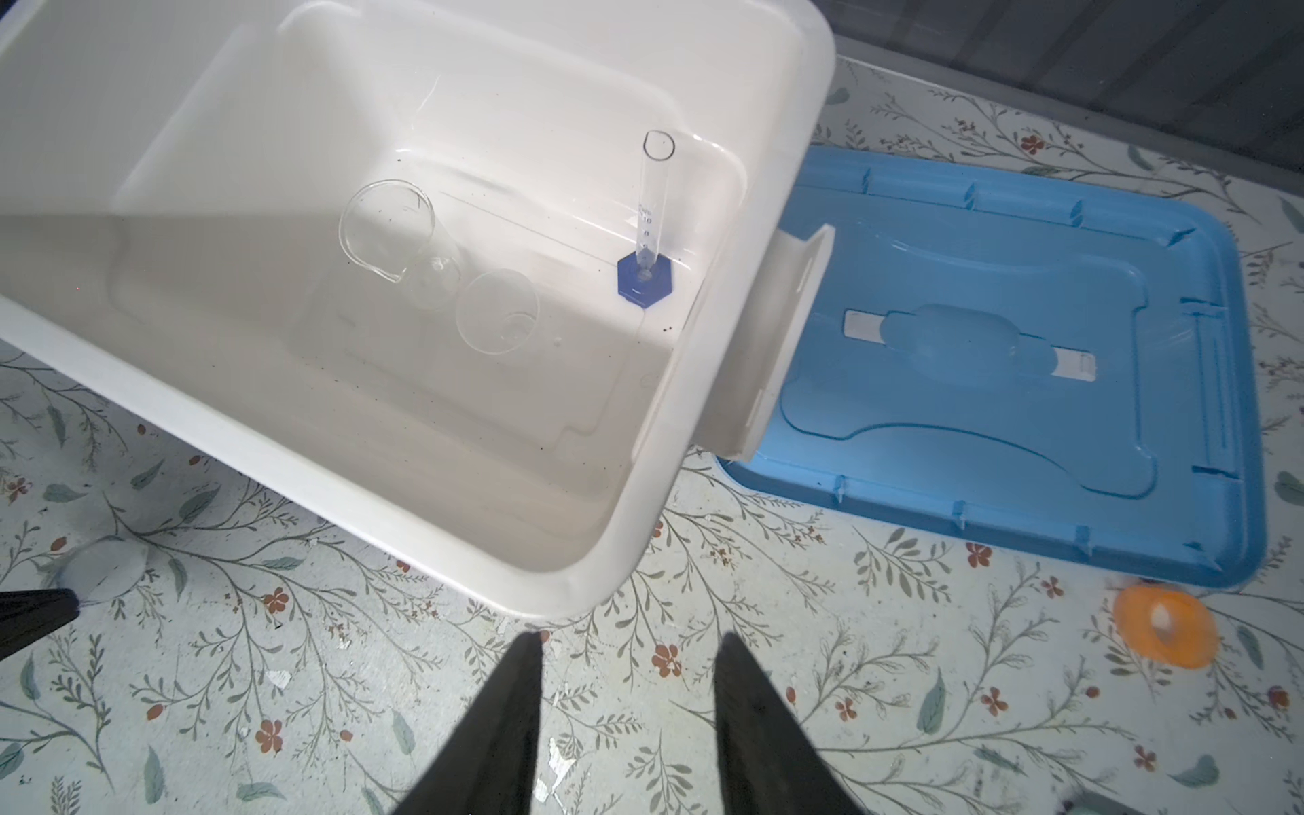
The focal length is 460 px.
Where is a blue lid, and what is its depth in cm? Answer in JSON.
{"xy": [1016, 400], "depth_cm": 30.4}
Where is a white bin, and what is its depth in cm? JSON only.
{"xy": [197, 131], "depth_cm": 25.4}
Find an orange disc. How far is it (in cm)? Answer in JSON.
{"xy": [1161, 618], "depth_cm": 27.1}
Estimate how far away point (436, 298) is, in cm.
34.0
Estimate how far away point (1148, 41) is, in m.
0.330
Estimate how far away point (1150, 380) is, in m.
0.303
